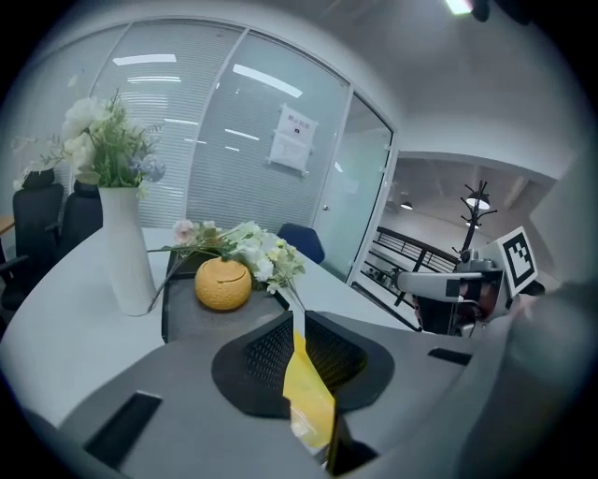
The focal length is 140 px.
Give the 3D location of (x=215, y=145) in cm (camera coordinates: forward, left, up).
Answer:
(77.6, 57.4, 66.0)

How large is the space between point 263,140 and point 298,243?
826 mm

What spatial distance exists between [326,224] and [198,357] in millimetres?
2234

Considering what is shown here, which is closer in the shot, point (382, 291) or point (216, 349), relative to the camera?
point (216, 349)

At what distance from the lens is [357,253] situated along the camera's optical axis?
6.407 feet

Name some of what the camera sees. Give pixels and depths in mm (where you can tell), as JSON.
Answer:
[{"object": "orange round jar", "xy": [222, 283], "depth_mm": 192}, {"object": "yellow handle", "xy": [307, 394]}]

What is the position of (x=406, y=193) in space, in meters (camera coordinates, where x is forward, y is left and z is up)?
(3.397, -3.147, 1.402)

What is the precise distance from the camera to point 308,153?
3.627 ft

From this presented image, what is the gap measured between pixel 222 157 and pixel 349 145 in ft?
5.335

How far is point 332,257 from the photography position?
2.247 metres

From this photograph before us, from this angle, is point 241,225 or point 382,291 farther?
point 382,291

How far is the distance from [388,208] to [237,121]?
15.104 ft

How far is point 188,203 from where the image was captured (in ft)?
2.708

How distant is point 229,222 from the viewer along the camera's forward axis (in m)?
1.020

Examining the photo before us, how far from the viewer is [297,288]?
1.414 feet

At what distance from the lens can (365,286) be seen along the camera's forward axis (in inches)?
84.82

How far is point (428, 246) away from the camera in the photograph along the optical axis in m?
1.331

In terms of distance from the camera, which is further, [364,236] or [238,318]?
[364,236]
